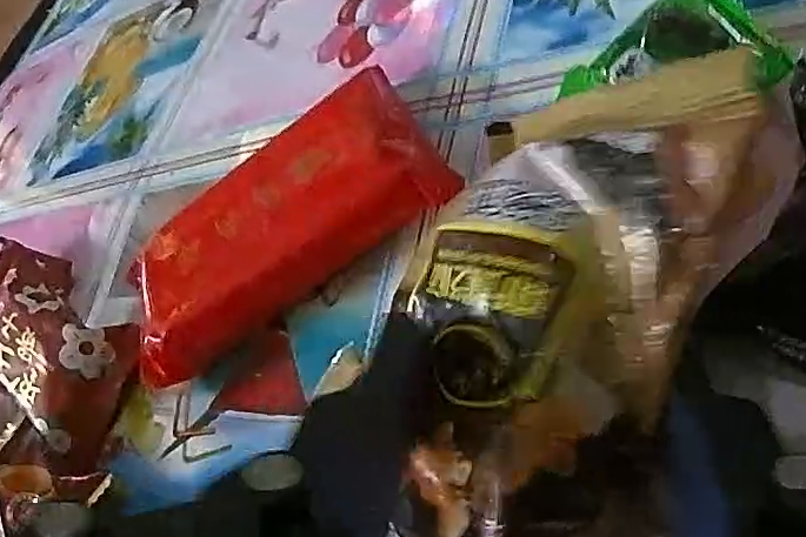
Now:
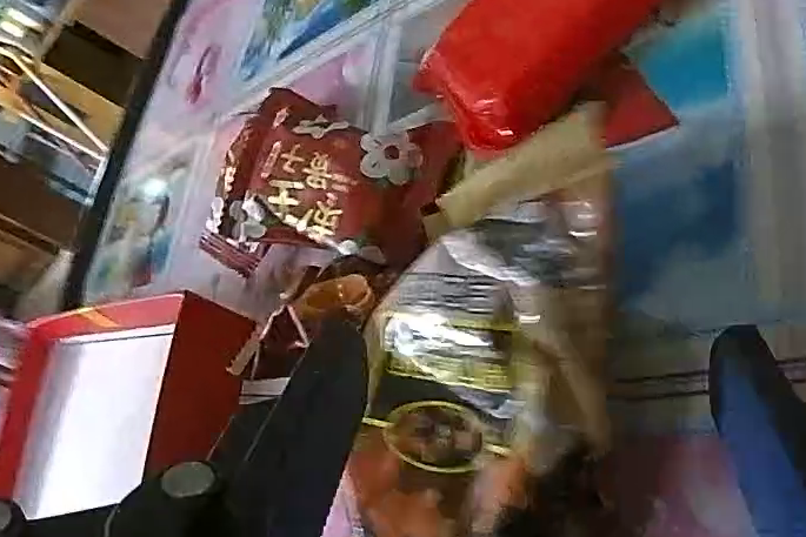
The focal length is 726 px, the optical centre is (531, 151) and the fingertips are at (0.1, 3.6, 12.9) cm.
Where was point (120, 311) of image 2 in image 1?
out of view
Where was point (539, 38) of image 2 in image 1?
[208, 287]
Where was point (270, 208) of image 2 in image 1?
out of view
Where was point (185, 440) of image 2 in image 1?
out of view
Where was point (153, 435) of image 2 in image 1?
out of view
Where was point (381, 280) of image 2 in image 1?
[57, 479]
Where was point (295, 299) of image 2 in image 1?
out of view
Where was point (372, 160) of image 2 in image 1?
[69, 351]
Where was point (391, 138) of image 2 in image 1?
[90, 331]
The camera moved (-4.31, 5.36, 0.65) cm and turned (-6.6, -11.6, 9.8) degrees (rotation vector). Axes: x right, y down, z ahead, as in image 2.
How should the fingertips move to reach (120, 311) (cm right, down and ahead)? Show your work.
Match in image 1: out of view, so can't triangulate
Estimated depth ~ 27.7 cm
Right of the camera ~ -18.1 cm
Down from the camera ~ 7.1 cm
Offset = (right, down, depth) - fingertips = (-18.1, 7.1, 27.7) - (0.1, 3.6, 12.9) = (-18.2, 3.5, 14.8) cm
Between the fingers? no
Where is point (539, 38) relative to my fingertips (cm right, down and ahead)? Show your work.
Match in image 1: (208, 287)
Lens distortion: too large to triangulate
Estimated depth ~ 18.1 cm
Right of the camera = (x - centre x) * depth / focal length = (539 - 531) * 18.1 / 726 = 0.2 cm
Down from the camera = (y - centre y) * depth / focal length = (38 - 151) * 18.1 / 726 = -2.8 cm
Offset = (right, down, depth) - fingertips = (0.2, -2.8, 18.1) - (0.1, 3.6, 12.9) = (0.1, -6.4, 5.2) cm
Between the fingers? no
